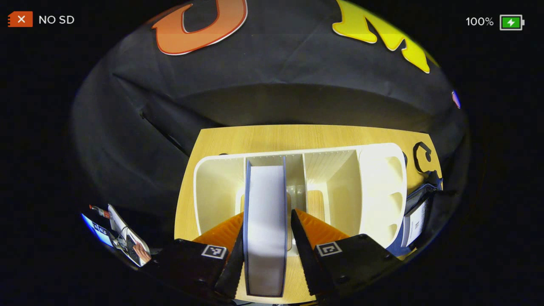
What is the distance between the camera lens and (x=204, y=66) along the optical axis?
0.699ft

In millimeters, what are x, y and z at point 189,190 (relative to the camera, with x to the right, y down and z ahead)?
(-268, 134, 367)

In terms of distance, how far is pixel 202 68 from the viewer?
217mm

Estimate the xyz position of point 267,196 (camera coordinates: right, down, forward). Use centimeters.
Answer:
(-0.3, 4.7, 12.6)

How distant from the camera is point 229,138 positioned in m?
0.43

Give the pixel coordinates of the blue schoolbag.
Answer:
(418, 212)

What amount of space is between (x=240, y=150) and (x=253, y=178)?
0.911ft

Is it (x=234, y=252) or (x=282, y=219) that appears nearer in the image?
(x=234, y=252)

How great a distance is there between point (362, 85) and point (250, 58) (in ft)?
0.92

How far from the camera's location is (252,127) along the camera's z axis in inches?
17.38

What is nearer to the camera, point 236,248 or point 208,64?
point 236,248

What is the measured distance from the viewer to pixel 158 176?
505 millimetres

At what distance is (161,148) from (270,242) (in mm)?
671

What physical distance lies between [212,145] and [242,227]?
0.39 metres

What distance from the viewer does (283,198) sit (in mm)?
124

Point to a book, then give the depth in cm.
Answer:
(266, 221), 11.0 cm

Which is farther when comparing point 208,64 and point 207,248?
point 208,64

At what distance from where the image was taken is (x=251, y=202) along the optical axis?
123 millimetres

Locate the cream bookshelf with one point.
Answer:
(378,187)

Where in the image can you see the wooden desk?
(238, 140)

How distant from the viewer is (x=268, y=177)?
14.0 cm
